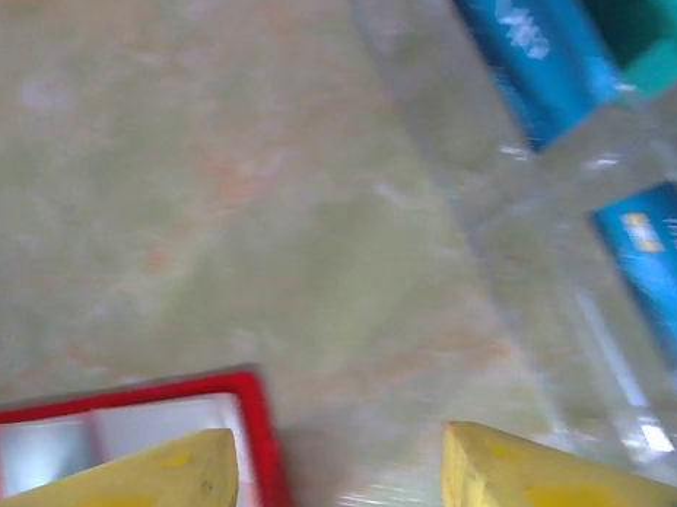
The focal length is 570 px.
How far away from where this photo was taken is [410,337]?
221mm

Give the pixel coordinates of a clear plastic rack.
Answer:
[558, 158]

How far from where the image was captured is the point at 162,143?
251mm

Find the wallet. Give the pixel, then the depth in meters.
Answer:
(251, 405), 0.240 meters

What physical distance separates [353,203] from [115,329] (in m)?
0.128

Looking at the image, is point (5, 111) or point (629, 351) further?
point (5, 111)

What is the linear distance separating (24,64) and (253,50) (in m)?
0.126

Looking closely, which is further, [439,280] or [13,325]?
[13,325]

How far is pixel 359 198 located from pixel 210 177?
67 millimetres

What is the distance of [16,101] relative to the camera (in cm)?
27.5

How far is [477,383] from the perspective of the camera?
214mm

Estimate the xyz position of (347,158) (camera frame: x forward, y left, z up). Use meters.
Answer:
(0.226, -0.004, 0.038)

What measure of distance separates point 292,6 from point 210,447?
197mm

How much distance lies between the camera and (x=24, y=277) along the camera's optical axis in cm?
27.7

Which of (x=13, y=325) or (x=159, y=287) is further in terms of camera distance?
(x=13, y=325)

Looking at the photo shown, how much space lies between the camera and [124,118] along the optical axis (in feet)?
0.842

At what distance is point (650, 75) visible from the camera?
14.0 centimetres

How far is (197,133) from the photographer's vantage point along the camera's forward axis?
24.6 cm

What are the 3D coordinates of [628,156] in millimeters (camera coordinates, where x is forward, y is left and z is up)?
(146, -75, 25)
